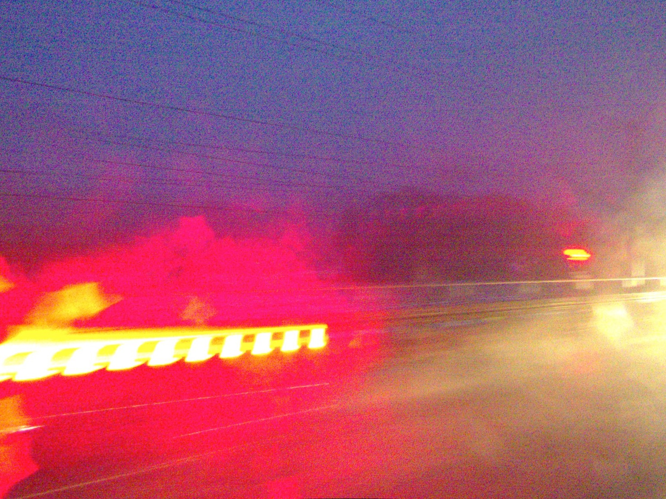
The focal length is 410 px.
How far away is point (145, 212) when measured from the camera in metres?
2.29

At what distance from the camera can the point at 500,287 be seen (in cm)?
1087

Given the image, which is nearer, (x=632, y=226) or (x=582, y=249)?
(x=582, y=249)

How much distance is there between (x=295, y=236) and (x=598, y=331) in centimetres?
859

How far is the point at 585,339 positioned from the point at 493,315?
265 centimetres

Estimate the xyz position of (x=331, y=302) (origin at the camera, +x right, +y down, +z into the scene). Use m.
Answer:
(-0.01, 0.33, 2.65)

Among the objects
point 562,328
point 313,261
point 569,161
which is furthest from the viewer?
point 569,161

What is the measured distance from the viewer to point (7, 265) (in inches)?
74.0

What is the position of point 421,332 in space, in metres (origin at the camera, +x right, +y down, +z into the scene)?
(1.75, 1.60, 8.10)

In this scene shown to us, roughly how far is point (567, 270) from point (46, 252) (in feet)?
43.9

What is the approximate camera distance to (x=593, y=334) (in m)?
8.44

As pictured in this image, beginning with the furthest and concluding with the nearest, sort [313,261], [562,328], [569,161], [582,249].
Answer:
1. [569,161]
2. [582,249]
3. [562,328]
4. [313,261]

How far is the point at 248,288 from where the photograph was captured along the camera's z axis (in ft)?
7.60

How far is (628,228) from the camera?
14.1 m

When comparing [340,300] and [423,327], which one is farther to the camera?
[423,327]

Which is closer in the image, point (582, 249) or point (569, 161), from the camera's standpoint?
point (582, 249)

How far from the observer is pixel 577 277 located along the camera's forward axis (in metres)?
11.9

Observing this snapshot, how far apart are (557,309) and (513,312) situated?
4.19 ft

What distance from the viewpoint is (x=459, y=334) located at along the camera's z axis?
8068 millimetres

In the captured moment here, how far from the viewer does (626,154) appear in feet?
46.2

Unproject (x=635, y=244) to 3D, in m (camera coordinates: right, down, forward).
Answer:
(10.62, -0.18, 13.94)

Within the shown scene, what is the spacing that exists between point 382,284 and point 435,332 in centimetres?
142

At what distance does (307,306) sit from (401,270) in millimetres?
75200
